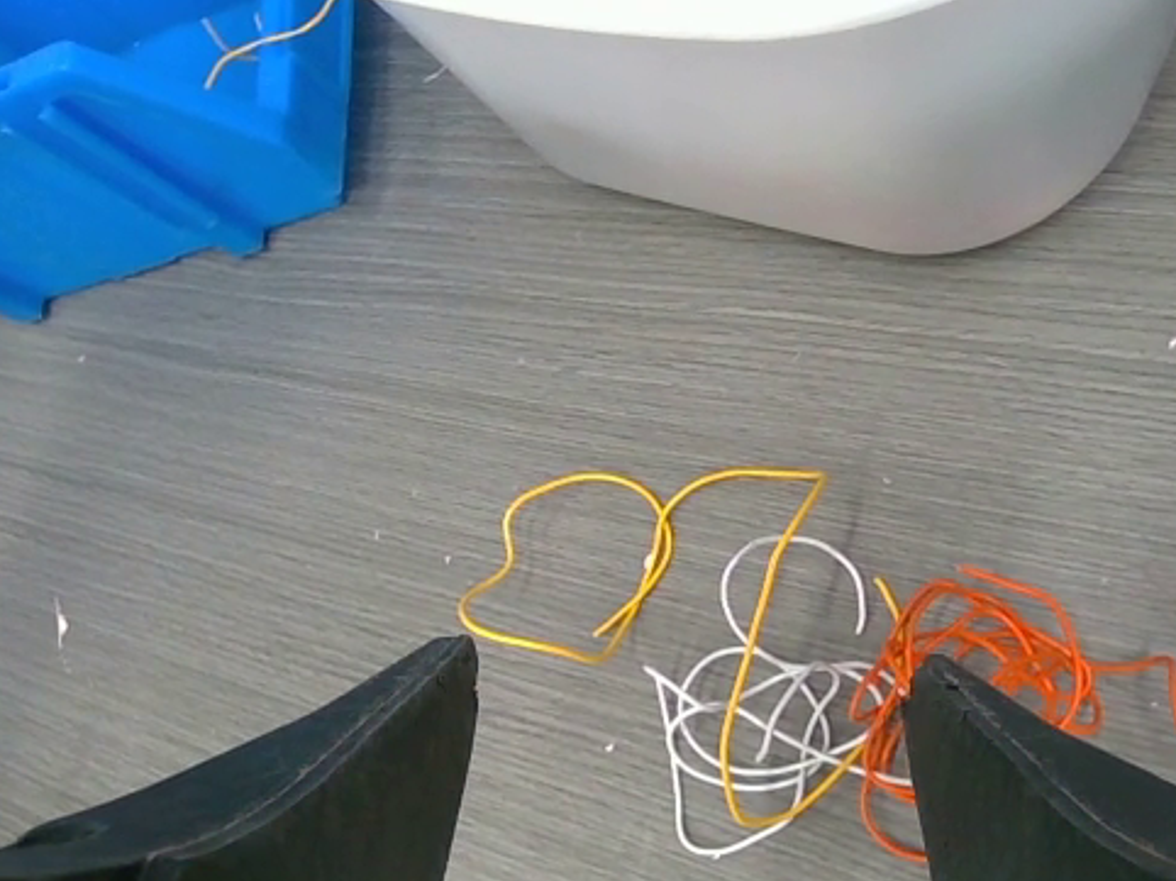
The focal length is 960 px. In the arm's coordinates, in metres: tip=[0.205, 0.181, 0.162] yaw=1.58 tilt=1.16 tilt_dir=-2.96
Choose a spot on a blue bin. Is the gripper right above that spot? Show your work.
Blue bin: pixel (84, 162)
Spot straight below the gripper: (869, 732)
Offset right in the picture ≈ -0.264 m
Offset up in the picture ≈ 0.206 m
Picture right, in the arm's axes = (cos(yaw), sin(yaw)) = (cos(1.58), sin(1.58)) = (-0.009, 1.000)
Picture up, in the arm's axes = (-sin(yaw), cos(yaw)) = (-1.000, -0.009)
Move = offset right · picture right + offset up · picture up = -0.264 · (-0.009, 1.000) + 0.206 · (-1.000, -0.009) = (-0.204, -0.266) m
Target = tip + move = (0.205, 0.181) + (-0.204, -0.266) = (0.001, -0.085) m
Length of the move = √((-0.204)² + (-0.266)²) = 0.335 m
Lined up (within 0.02 m)? 0.335 ≥ 0.02, so no
